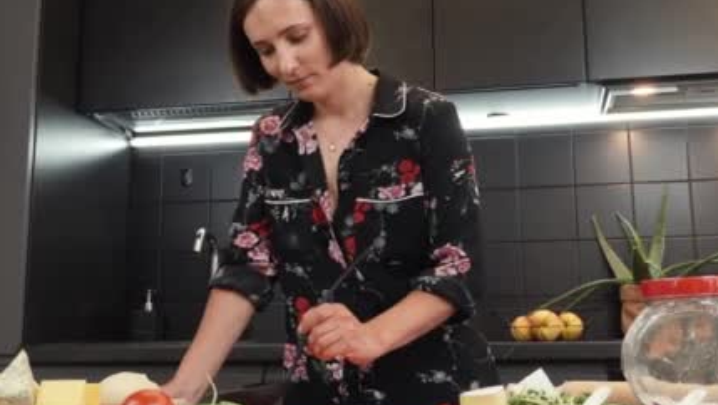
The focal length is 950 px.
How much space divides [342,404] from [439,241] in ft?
1.00

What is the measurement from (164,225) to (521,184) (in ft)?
3.61

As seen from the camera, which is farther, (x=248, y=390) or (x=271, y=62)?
(x=271, y=62)

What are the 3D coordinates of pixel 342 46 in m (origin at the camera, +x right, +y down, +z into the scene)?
(-0.03, -0.25, 1.50)

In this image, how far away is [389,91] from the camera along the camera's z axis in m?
1.59

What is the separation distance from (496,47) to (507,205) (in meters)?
0.49

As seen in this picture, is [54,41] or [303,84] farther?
[54,41]

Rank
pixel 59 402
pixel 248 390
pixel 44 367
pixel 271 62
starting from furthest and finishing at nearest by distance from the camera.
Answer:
pixel 44 367
pixel 271 62
pixel 248 390
pixel 59 402

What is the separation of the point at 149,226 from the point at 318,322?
182 centimetres

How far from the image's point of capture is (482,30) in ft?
8.40

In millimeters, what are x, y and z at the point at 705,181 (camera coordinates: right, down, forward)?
(974, -59, 2686)

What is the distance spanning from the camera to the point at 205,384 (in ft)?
4.66

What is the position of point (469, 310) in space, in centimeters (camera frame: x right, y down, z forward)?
(16, 16, 141)

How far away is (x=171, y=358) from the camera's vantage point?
7.52 feet

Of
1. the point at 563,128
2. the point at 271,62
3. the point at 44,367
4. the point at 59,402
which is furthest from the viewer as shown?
the point at 563,128

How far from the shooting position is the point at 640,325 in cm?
93

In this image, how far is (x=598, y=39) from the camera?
8.23 ft

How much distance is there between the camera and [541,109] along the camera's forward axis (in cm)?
273

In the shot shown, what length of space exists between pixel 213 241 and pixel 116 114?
0.47 m

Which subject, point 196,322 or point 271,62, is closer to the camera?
point 271,62

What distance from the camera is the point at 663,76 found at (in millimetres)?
2457

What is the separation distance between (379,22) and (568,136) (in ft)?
2.13

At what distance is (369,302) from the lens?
1.56 metres
